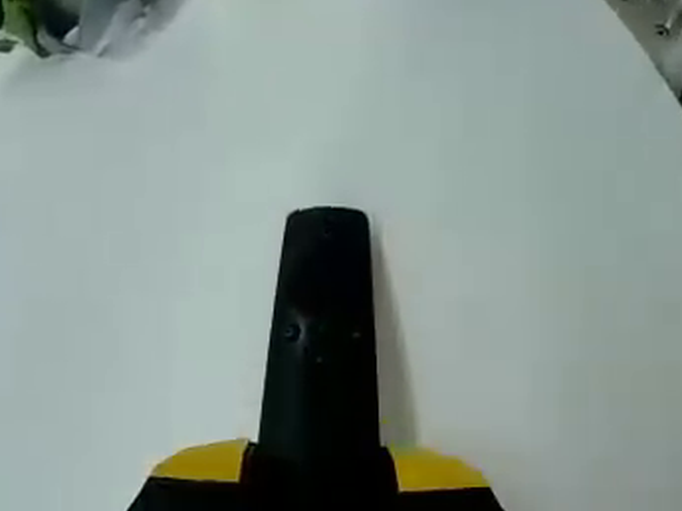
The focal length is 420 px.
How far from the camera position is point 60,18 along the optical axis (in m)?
0.396

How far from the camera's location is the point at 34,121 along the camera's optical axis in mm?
295

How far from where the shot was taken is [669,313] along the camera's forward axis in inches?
5.71

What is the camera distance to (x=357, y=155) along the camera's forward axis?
0.208m

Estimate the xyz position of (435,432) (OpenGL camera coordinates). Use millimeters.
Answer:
(37, -69, -149)

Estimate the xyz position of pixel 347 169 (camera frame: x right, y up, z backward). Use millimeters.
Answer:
(4, 43, -205)

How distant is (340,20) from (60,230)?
0.825 feet

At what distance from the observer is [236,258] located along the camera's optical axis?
0.196 m

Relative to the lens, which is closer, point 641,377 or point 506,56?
point 641,377

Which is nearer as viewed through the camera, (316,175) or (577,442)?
(577,442)

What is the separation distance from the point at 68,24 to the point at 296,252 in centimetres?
52.3

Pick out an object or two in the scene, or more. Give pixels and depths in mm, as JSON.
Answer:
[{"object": "white table", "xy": [102, 244], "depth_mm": 216}, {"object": "long black remote control", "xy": [322, 361], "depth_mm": 122}]

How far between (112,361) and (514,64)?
0.279 m

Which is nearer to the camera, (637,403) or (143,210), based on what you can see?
(637,403)

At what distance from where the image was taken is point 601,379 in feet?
0.468

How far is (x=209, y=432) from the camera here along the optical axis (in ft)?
0.535

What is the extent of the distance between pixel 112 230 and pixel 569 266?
240mm

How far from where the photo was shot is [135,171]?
235 mm
